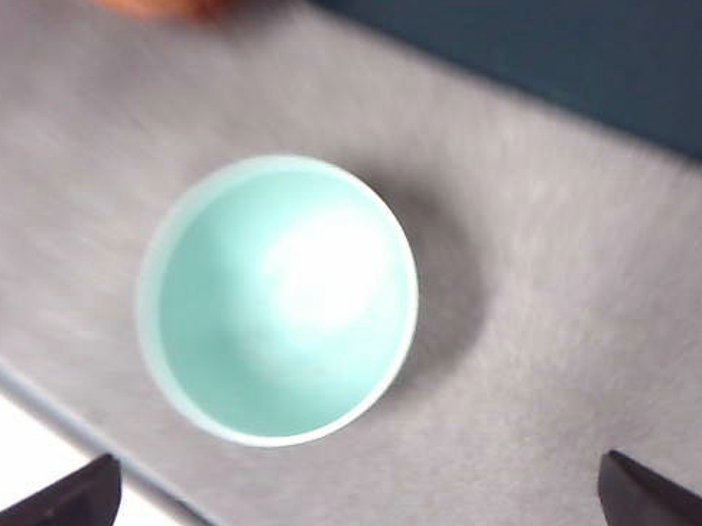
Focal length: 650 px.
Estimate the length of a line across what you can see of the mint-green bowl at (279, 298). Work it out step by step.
True span: about 12.3 cm
Edge pixels: (277, 156), (277, 445)
Span in the image = 445 - 156 = 289 px
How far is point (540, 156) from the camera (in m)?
0.310
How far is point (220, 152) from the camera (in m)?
0.356
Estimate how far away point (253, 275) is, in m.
0.327
